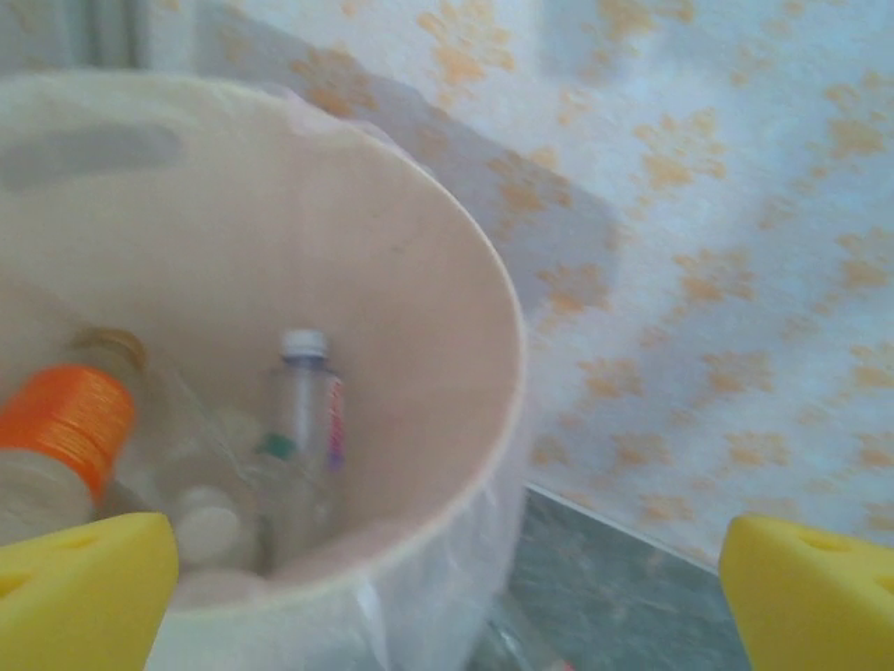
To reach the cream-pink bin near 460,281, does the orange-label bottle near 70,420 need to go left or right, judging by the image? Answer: right
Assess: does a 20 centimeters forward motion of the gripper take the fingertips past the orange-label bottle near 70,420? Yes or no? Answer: yes
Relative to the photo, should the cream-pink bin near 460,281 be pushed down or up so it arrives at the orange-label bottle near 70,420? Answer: down
